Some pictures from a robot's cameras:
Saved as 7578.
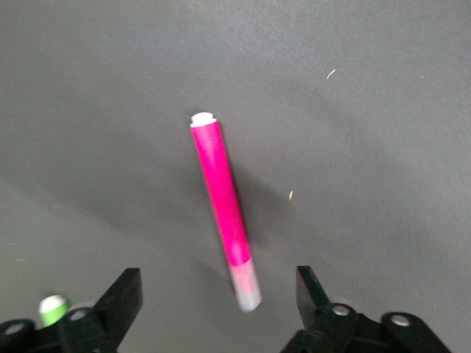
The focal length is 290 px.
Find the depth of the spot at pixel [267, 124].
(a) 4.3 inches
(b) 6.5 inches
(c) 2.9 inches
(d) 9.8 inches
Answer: (b) 6.5 inches
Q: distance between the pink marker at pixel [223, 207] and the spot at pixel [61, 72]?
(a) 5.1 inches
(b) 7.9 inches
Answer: (a) 5.1 inches
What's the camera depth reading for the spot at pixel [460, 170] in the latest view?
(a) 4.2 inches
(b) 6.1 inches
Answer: (b) 6.1 inches
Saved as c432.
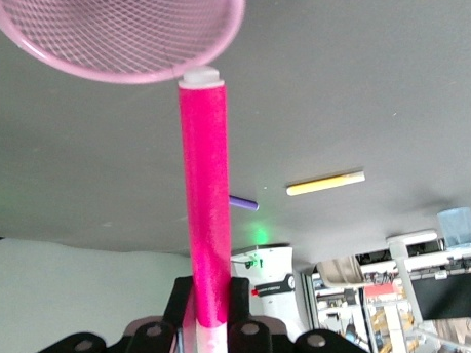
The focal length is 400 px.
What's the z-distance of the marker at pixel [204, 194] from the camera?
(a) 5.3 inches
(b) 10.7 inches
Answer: (a) 5.3 inches
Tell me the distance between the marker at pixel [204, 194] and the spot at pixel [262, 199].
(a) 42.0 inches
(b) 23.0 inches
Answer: (b) 23.0 inches
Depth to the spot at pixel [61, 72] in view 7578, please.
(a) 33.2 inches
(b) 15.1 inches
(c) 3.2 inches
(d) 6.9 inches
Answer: (d) 6.9 inches
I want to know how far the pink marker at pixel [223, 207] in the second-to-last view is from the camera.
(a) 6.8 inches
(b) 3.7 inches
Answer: (a) 6.8 inches
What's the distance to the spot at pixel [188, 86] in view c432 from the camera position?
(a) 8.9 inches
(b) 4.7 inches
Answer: (b) 4.7 inches
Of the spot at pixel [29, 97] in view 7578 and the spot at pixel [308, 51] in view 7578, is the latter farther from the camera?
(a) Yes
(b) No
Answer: (b) No
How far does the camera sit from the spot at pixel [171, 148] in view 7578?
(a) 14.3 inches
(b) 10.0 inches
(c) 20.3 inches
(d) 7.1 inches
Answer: (d) 7.1 inches
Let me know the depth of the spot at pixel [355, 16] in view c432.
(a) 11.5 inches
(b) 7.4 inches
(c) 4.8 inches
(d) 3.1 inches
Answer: (a) 11.5 inches
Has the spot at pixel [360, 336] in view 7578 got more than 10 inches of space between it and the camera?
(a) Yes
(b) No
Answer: (b) No
